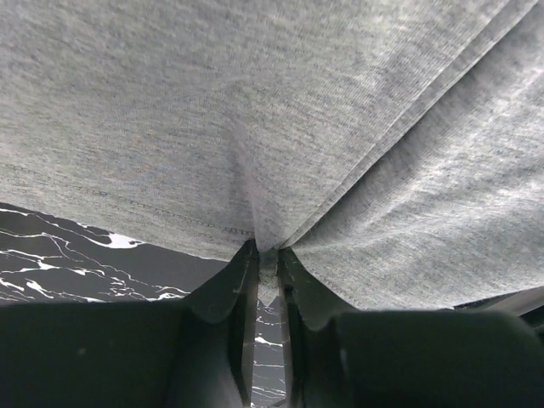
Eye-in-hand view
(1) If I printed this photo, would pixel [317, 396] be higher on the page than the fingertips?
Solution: No.
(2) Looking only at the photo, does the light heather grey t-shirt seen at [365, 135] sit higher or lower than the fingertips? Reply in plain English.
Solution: In the photo, the light heather grey t-shirt seen at [365, 135] appears higher than the fingertips.
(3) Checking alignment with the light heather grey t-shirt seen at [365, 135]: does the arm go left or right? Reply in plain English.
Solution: My answer: right.
